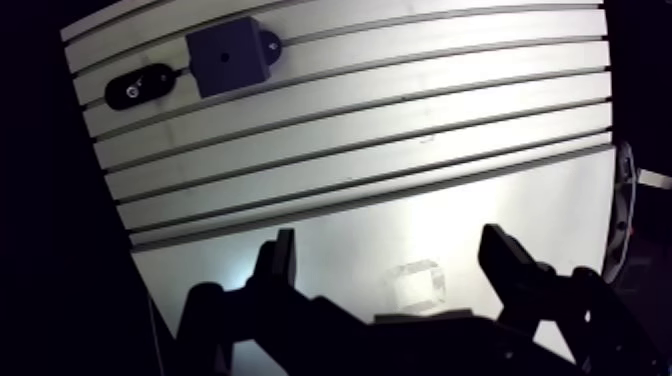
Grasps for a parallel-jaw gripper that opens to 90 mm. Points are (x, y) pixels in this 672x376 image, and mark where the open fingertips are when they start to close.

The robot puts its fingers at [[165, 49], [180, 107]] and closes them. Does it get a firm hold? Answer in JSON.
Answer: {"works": false, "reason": "slips"}

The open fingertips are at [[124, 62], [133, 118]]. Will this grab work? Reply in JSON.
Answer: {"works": true}

